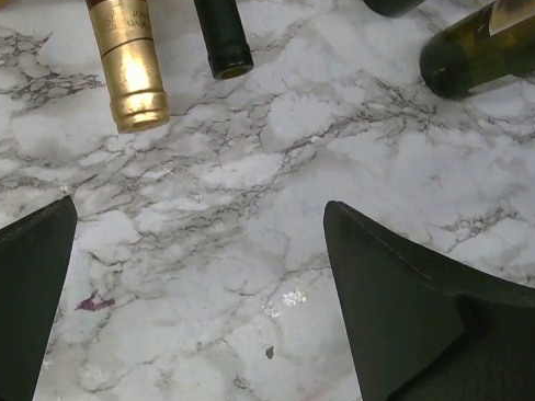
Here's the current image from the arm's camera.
Turn this picture upside down. Is the gold foil cap seen at (x=121, y=19) then on the left or right of the dark bottle seen at (x=508, y=42)? right
If the gold foil cap seen at (x=121, y=19) tows the dark bottle seen at (x=508, y=42) behind it, which way is the pair heading in the image, right or left? left
If pixel size alone were used to judge real size, would that method overestimate or underestimate the gold foil cap seen at (x=121, y=19) relative to the dark bottle seen at (x=508, y=42)? overestimate
For an observer way out past the gold foil cap seen at (x=121, y=19) and the dark bottle seen at (x=508, y=42), facing the camera, which would be the foreground object, the gold foil cap seen at (x=121, y=19) or the dark bottle seen at (x=508, y=42)? the dark bottle
